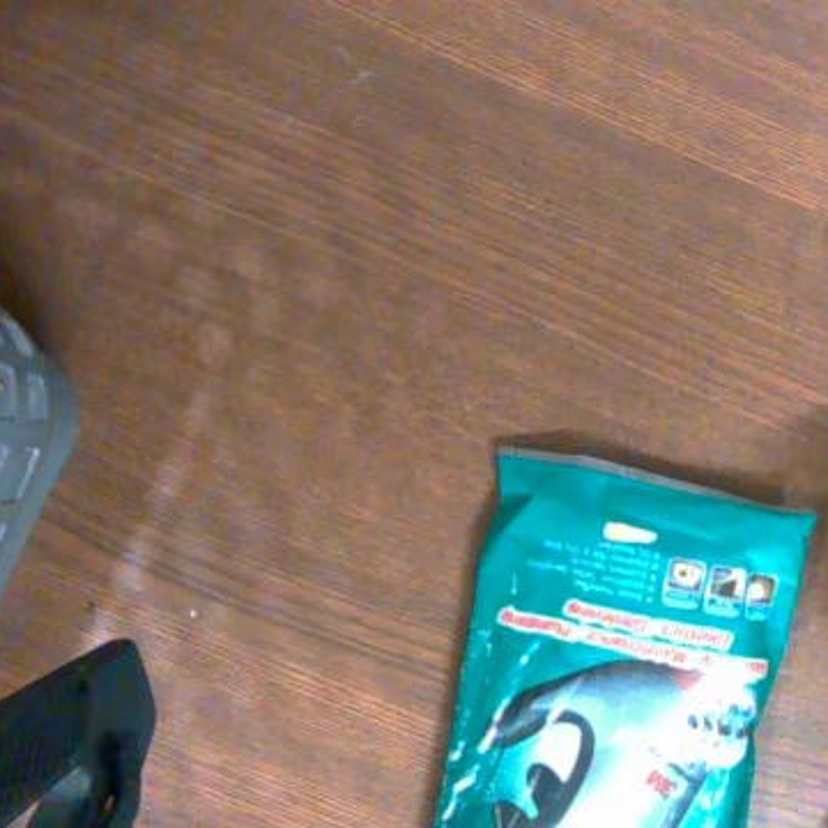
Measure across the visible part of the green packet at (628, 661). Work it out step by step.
True size ≈ 12.9 cm
Edges: (469, 633), (770, 687)
Size in the image = sqrt((770 - 469)^2 + (687 - 633)^2) = 306 px
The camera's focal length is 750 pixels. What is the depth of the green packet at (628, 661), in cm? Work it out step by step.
Depth = focal length * true size / size in the image = 750 * 12.9 / 306 = 31.6 cm
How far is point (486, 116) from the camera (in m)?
0.352
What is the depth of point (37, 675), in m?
0.319
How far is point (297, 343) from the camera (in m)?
0.338
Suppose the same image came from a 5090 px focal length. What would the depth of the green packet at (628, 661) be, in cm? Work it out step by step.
Depth = focal length * true size / size in the image = 5090 * 12.9 / 306 = 214.6 cm
